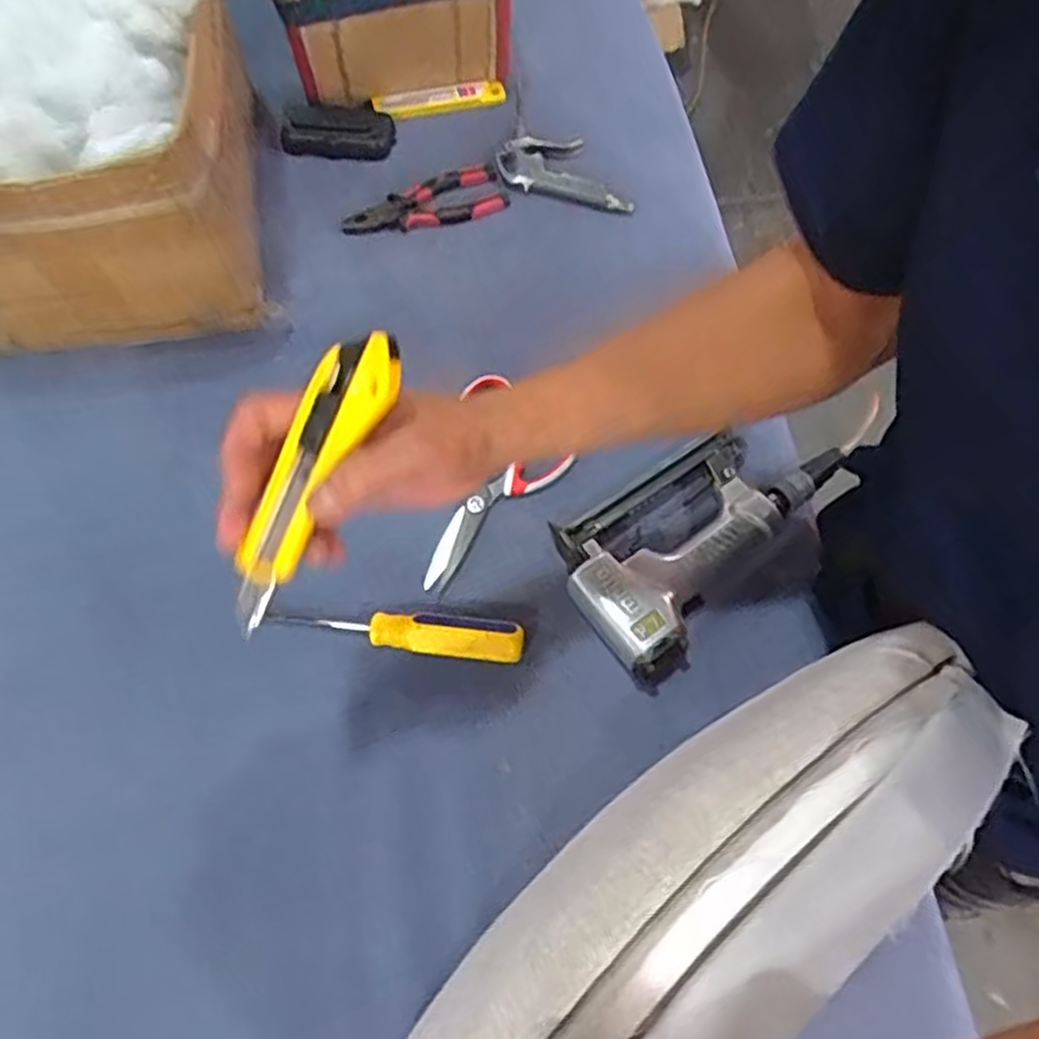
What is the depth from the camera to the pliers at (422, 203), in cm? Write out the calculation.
Edge pixels: (344, 233), (504, 190)
Real span parallel to the image plane ~ 15.4 cm
Span in the image = sqrt((504 - 344)**2 + (233 - 190)**2) = 166 px
Focal length ~ 780 px
Depth = focal length * real span / span in the image = 780 * 15.4 / 166 = 72.4 cm
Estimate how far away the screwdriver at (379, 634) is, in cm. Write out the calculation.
Edge pixels: (264, 618), (526, 644)
Real span parallel to the image plane ~ 19.6 cm
Span in the image = sqrt((526 - 264)**2 + (644 - 618)**2) = 263 px
Depth = focal length * real span / span in the image = 780 * 19.6 / 263 = 58.1 cm
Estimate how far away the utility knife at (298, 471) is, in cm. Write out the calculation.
Edge pixels: (394, 337), (238, 601)
Real span parallel to the image plane ~ 14.6 cm
Span in the image = sqrt((394 - 238)**2 + (601 - 337)**2) = 307 px
Depth = focal length * real span / span in the image = 780 * 14.6 / 307 = 37.1 cm
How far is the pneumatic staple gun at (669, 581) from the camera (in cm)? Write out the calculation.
Edge pixels: (833, 448), (638, 684)
Real span parallel to the image plane ~ 23.8 cm
Span in the image = sqrt((833 - 638)**2 + (684 - 448)**2) = 306 px
Depth = focal length * real span / span in the image = 780 * 23.8 / 306 = 60.7 cm
